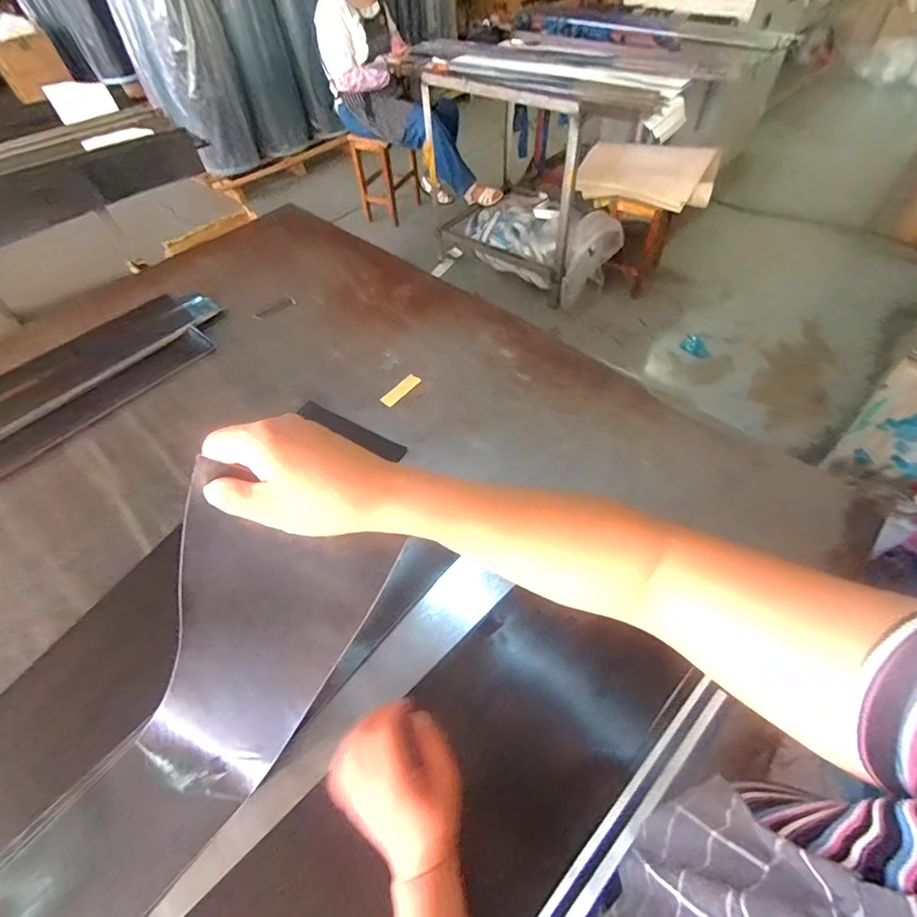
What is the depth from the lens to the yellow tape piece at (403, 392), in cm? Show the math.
Opposite edges: (383, 405), (418, 376)
True span parallel to the image plane ≈ 8.3 cm
Span in pixels = sqrt((418 - 383)^2 + (405 - 376)^2) = 45 px
Focal length ≈ 460 px
Depth = focal length * true span / span in pixels = 460 * 8.3 / 45 = 84.8 cm
